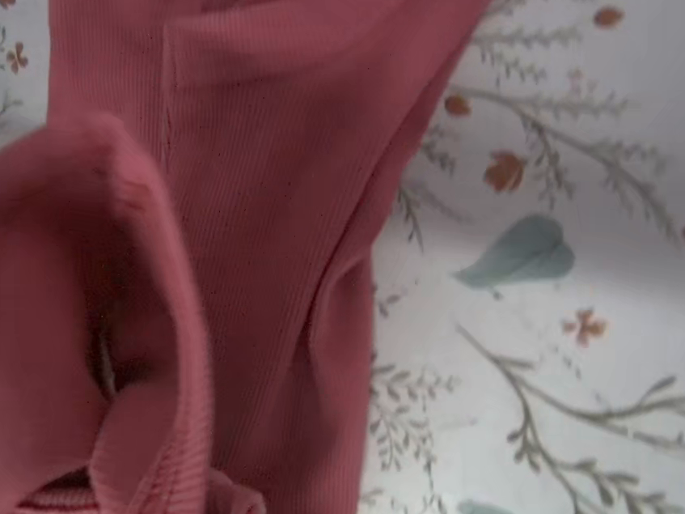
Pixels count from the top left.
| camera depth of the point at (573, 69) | 0.180 m |
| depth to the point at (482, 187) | 0.185 m |
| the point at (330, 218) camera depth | 0.181 m |
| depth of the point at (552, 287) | 0.181 m |
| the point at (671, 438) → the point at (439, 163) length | 0.102 m |
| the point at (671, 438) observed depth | 0.174 m |
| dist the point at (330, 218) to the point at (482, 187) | 0.049 m |
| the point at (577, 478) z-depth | 0.180 m |
